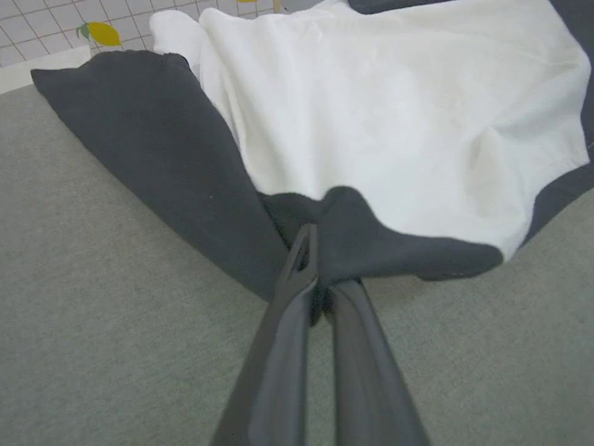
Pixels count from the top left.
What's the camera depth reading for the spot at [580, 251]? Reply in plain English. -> The picture puts the spot at [580, 251] at a depth of 21.0 cm.
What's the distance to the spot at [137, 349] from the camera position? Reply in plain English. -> From the viewpoint of this photo, the spot at [137, 349] is 16.9 cm away.
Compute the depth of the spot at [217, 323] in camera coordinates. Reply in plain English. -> The camera sees the spot at [217, 323] at a depth of 17.6 cm.
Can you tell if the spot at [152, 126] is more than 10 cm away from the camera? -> Yep.
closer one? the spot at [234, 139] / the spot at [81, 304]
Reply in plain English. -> Of the spot at [234, 139] and the spot at [81, 304], the lower depth value goes to the spot at [81, 304].
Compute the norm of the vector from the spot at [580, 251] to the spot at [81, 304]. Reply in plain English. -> The distance separating the spot at [580, 251] and the spot at [81, 304] is roughly 33.7 cm.
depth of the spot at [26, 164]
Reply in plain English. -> The depth of the spot at [26, 164] is 21.9 cm.
